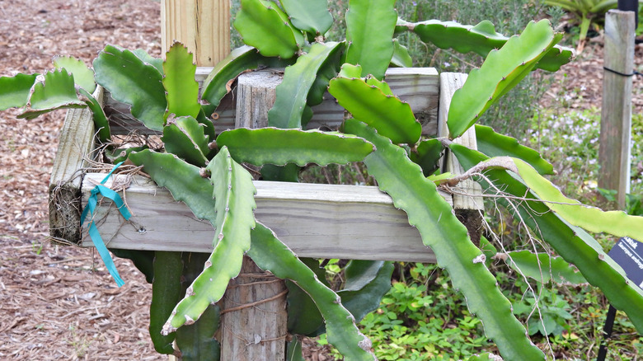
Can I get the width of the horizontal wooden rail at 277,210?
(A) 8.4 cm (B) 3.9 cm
(A) 8.4 cm
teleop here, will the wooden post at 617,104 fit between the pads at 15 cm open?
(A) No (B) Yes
(B) Yes
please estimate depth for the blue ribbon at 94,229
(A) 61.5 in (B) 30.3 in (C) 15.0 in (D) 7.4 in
(A) 61.5 in
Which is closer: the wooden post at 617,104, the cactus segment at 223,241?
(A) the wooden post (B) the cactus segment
(B) the cactus segment
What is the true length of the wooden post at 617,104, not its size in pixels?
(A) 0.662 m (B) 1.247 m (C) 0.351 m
(A) 0.662 m
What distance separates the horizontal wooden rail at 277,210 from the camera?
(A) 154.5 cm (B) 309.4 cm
(A) 154.5 cm
